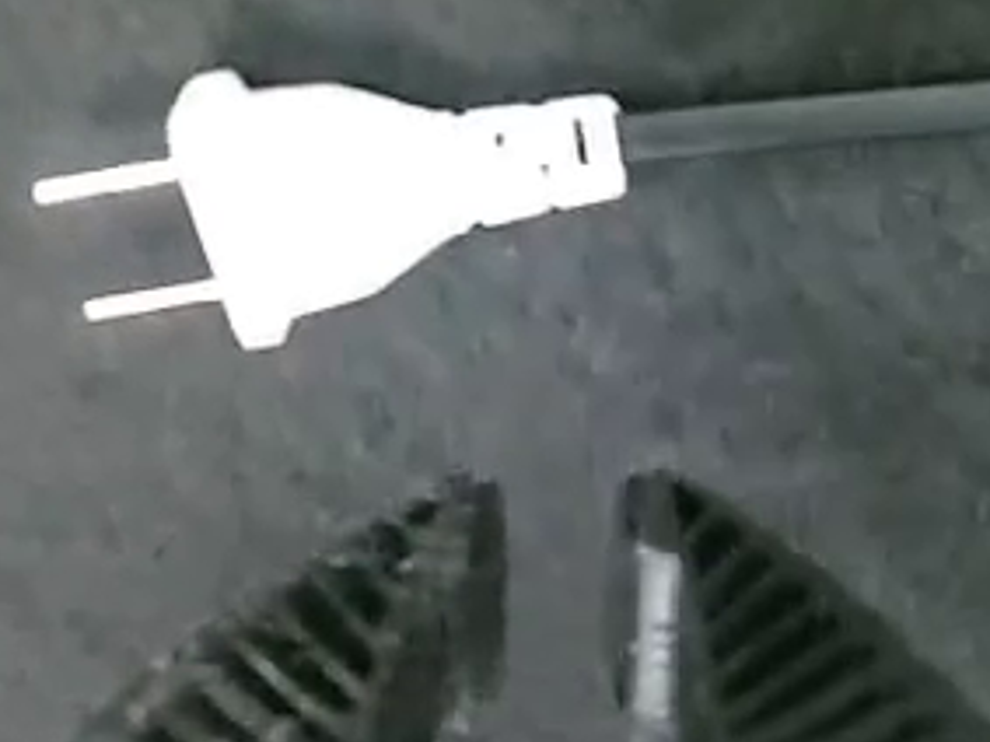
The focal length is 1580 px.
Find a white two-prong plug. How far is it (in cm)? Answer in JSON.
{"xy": [362, 173], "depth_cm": 15.3}
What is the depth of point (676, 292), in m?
0.161
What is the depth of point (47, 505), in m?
0.179
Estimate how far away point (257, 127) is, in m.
0.152
